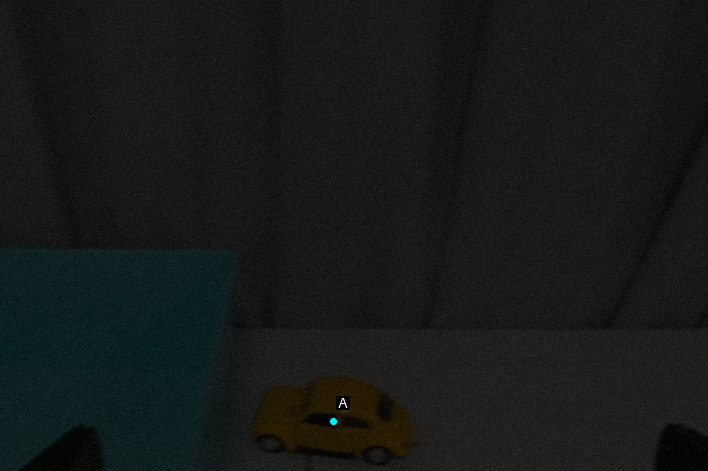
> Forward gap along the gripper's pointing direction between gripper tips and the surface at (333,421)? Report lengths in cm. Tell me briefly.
25.5 centimetres ahead.
